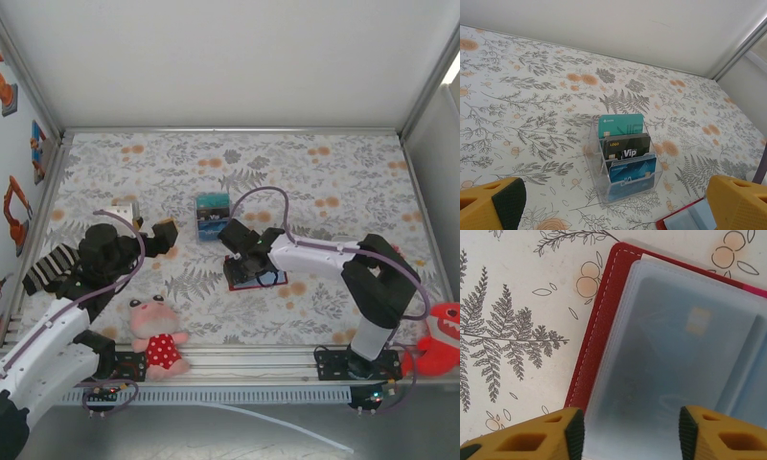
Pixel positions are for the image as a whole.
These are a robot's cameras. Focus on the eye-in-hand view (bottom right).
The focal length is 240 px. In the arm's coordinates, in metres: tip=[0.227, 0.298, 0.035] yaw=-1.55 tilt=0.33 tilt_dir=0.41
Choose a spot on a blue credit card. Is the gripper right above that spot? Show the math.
Blue credit card: at (677, 345)
Going straight down, the gripper lands at: (635, 403)
Error right in the picture ≈ 0.019 m
Error up in the picture ≈ 0.028 m
Picture right, in the arm's axes = (cos(yaw), sin(yaw)) = (cos(-1.55), sin(-1.55)) = (0.021, -1.000)
Picture up, in the arm's axes = (-sin(yaw), cos(yaw)) = (1.000, 0.021)
Move = error right * picture right + error up * picture up = 0.019 * (0.021, -1.000) + 0.028 * (1.000, 0.021) = (0.028, -0.018) m
Goal = tip + move = (0.227, 0.298) + (0.028, -0.018) = (0.255, 0.280) m
Distance to move = sqrt(0.028^2 + (-0.018)^2) = 0.033 m
Lined up (within 0.02 m)? 0.033 >= 0.02, so no
